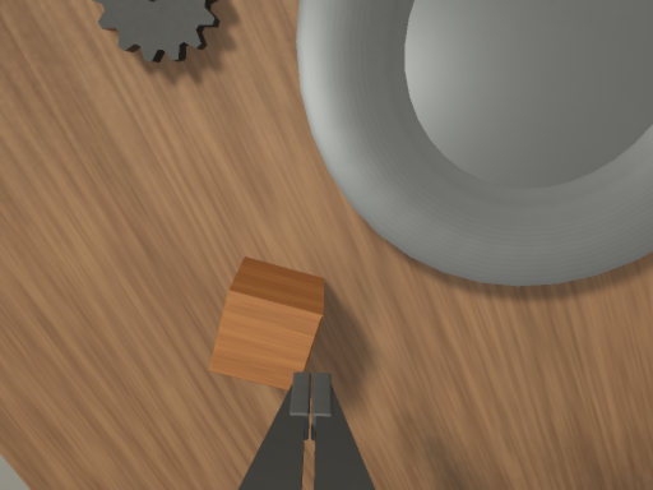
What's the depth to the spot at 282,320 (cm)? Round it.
Looks like 20 cm.

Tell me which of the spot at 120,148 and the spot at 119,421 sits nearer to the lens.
It's the spot at 120,148.

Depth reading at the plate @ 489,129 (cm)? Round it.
20 cm from the camera.

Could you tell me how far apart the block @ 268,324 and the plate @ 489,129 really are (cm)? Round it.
I'd say 13 cm.

